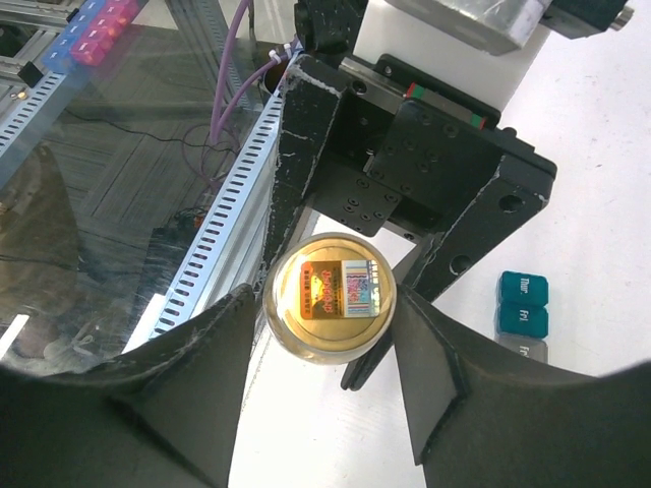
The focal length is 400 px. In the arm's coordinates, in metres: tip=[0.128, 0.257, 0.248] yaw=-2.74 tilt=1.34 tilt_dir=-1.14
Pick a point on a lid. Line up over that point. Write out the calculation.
Lid: at (331, 294)
Spot straight below the gripper: (323, 293)
Gap right in the image ≈ 0.006 m
Gap up in the image ≈ -0.009 m
Image right, in the arm's axes = (cos(yaw), sin(yaw)) = (cos(-2.74), sin(-2.74)) = (-0.920, -0.391)
Image up, in the arm's axes = (-sin(yaw), cos(yaw)) = (0.391, -0.920)
Move = gap right × image right + gap up × image up = 0.006 × (-0.920, -0.391) + (-0.009) × (0.391, -0.920) = (-0.009, 0.006) m
Target = tip + move = (0.128, 0.257) + (-0.009, 0.006) = (0.119, 0.263) m
Length of the move = √((-0.009)² + 0.006²) = 0.011 m
Already lined up (within 0.02 m)? 0.011 < 0.02, so yes
